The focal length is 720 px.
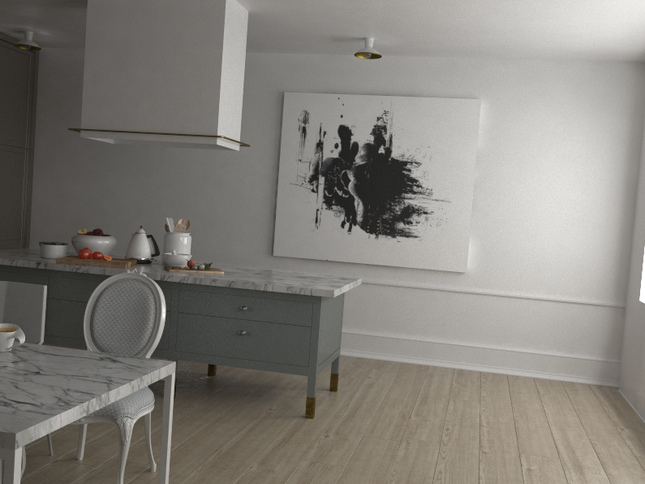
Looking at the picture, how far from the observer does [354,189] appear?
568 cm

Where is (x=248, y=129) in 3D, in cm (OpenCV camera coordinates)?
(-60, -92, 589)

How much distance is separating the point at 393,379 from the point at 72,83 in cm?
373

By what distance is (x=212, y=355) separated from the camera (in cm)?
404

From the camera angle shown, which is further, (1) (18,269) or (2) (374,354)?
(2) (374,354)

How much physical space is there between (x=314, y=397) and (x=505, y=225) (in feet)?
7.66

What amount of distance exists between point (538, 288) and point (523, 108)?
1.36 m

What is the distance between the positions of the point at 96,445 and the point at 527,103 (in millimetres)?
3883

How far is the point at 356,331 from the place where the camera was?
5734 millimetres

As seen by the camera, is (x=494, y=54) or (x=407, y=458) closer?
(x=407, y=458)

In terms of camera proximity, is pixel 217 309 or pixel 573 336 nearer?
pixel 217 309

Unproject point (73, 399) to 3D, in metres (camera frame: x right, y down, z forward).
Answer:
(-0.67, 0.42, 1.93)

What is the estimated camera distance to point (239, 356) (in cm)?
400

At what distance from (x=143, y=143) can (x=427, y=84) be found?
2218mm

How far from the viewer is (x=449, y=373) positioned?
532 cm

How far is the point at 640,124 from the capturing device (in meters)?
5.25

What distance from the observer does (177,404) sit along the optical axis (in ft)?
13.1

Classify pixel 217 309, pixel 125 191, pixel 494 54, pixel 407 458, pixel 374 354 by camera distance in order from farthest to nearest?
pixel 125 191 > pixel 374 354 > pixel 494 54 > pixel 217 309 > pixel 407 458

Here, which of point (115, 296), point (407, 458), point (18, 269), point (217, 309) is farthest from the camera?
point (18, 269)

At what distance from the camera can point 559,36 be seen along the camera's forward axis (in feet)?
15.4

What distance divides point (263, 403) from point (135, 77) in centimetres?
210

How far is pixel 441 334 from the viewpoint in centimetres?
560

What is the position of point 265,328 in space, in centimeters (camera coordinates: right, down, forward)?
(-31, 48, 396)
